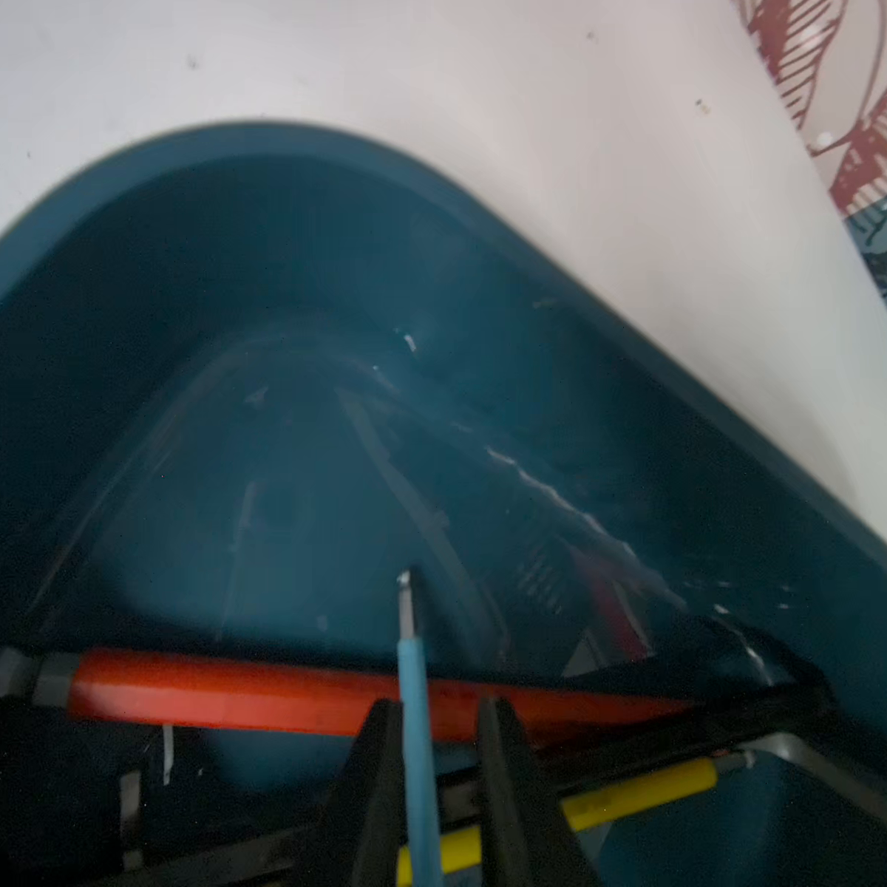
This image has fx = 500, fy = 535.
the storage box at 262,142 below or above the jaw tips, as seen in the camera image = above
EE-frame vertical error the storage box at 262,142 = up by 9.2cm
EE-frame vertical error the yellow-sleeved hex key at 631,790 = down by 5.2cm
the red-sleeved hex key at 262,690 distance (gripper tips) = 4.5cm
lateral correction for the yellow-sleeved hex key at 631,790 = right
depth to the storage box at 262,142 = 7.7cm
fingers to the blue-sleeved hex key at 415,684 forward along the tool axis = 1.1cm
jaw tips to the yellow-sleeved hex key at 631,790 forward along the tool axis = 1.9cm
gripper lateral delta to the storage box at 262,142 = left by 2.7cm
